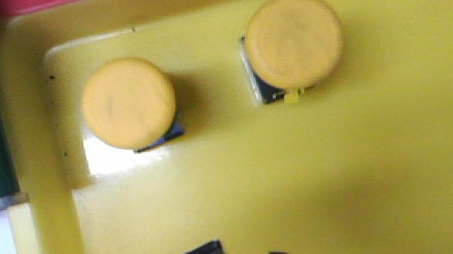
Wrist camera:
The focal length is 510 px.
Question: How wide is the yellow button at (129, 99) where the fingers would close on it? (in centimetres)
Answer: My estimate is 3.7 cm.

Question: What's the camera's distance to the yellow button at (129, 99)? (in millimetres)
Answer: Roughly 202 mm.

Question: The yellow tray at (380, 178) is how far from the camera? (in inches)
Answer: Depth: 10.5 in.

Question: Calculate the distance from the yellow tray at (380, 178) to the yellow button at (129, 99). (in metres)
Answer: About 0.145 m, straight-line.

